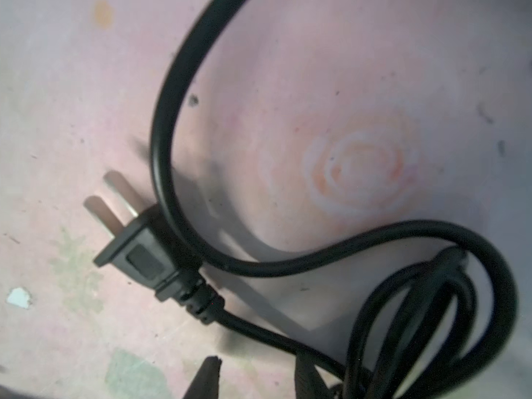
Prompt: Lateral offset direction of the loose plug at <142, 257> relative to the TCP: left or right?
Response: left

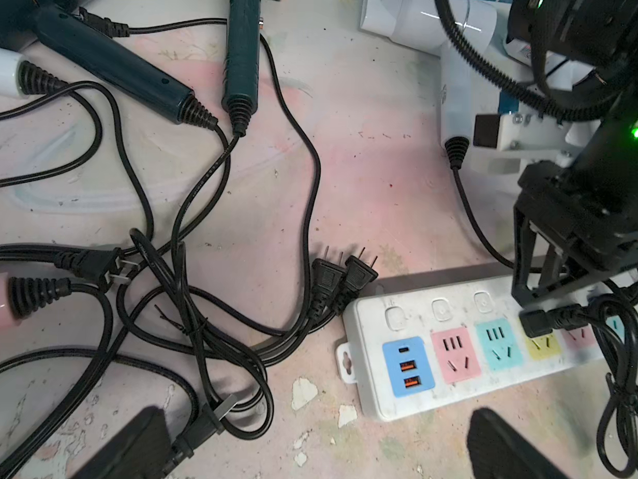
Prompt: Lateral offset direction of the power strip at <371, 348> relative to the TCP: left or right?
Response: right

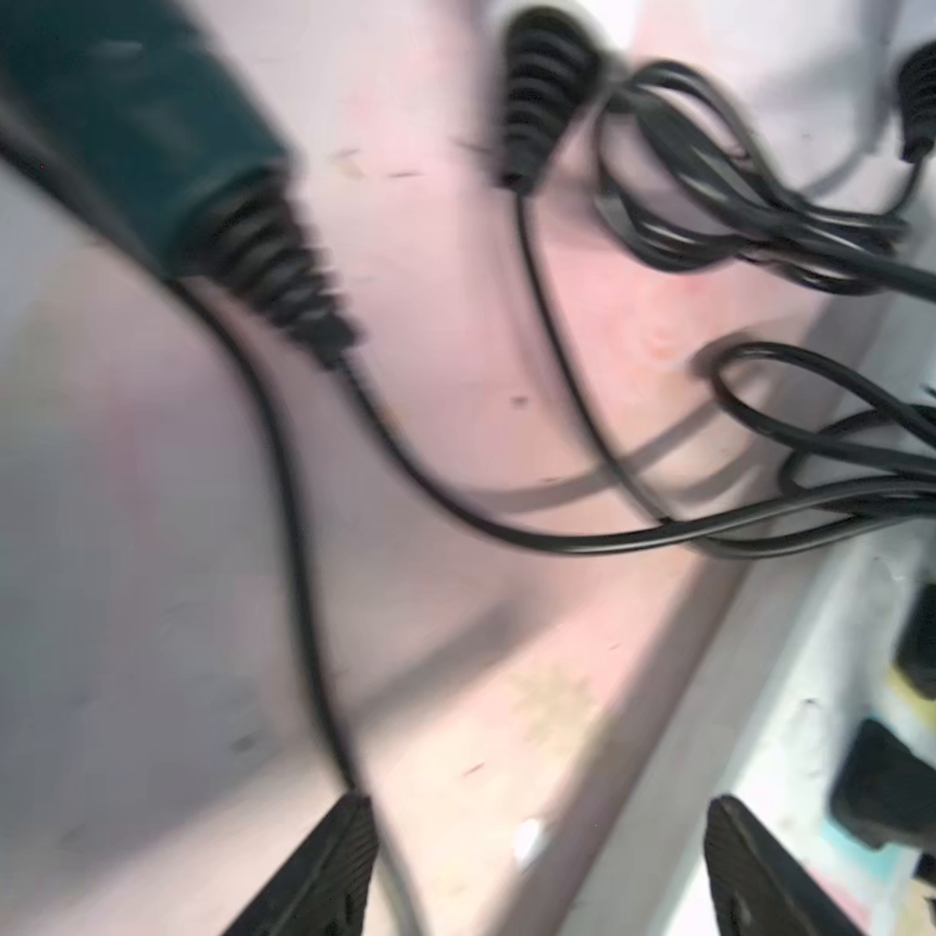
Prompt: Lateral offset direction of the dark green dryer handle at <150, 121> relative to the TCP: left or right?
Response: left

